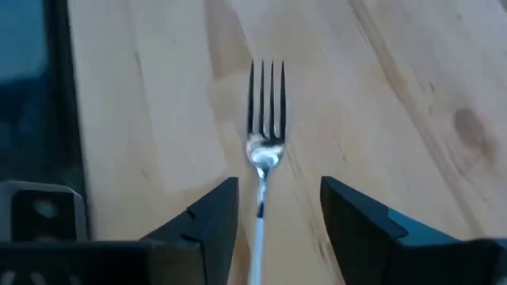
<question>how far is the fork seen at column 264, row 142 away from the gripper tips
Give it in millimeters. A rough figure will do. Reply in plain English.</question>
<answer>About 59 mm straight-line.</answer>
